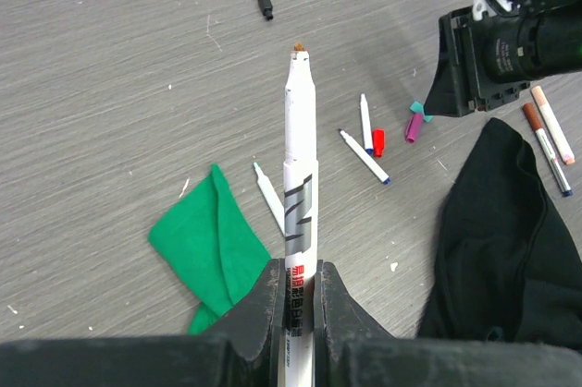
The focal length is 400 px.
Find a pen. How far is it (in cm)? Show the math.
Location: (529, 111)
Opposite edges: (526, 103), (568, 196)
Size in the image = sqrt((568 - 526)**2 + (196 - 103)**2) = 102 px
Physical size ~ 14.1 cm
Distance = focal length * physical size / size in the image = 400 * 14.1 / 102 = 55.3 cm
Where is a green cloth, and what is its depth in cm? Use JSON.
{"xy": [205, 242], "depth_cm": 39.4}
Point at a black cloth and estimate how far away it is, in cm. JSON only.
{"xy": [511, 295], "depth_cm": 43.3}
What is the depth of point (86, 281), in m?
0.366
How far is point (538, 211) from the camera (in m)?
0.469
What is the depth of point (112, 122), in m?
0.417
